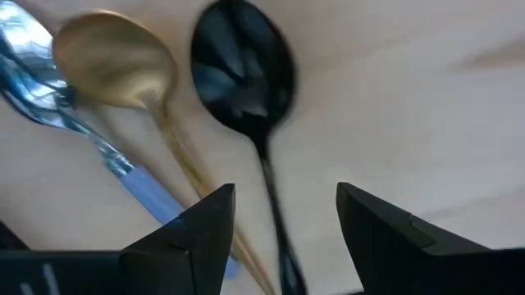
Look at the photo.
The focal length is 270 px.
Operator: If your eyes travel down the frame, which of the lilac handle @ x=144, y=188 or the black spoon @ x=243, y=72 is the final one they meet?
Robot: the lilac handle
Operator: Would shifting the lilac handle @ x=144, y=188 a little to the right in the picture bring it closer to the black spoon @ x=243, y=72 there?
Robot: yes
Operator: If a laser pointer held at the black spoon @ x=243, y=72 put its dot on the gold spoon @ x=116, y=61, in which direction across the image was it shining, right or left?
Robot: left
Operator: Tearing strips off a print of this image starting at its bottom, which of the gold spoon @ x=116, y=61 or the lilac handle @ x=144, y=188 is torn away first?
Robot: the lilac handle
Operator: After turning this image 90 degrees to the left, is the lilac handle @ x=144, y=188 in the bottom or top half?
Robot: bottom
